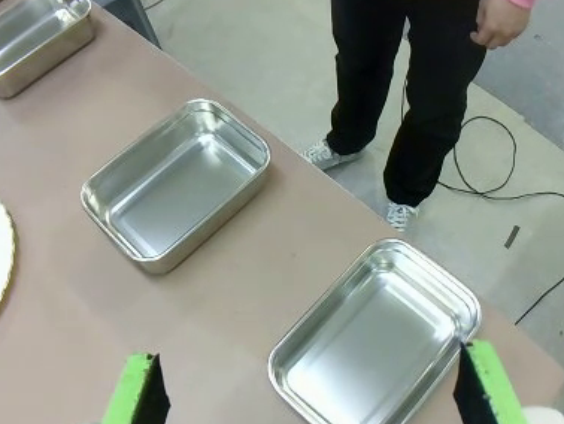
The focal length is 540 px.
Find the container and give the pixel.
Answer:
(30, 36)

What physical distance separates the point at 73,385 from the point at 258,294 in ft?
0.687

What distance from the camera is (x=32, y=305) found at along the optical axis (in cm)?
53.2

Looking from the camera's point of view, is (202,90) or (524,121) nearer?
(202,90)

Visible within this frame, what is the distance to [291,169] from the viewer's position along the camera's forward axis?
0.611 metres

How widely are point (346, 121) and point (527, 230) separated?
63.9cm

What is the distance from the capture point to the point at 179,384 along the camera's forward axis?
1.617 ft

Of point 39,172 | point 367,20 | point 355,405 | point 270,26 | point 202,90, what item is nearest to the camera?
point 355,405

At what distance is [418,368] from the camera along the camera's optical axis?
1.551 ft

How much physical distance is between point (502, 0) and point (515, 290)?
955mm

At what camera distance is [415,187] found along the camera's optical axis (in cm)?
138.8

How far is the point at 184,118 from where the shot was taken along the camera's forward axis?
58.8cm

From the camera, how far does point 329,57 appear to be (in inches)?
74.03

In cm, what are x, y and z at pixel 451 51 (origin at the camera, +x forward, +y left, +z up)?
(92.6, -30.9, 29.3)

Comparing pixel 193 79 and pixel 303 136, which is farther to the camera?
pixel 303 136

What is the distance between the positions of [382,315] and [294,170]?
0.199m

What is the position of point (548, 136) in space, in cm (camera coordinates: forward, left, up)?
(166.8, -90.2, 25.5)

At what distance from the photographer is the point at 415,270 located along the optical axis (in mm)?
492
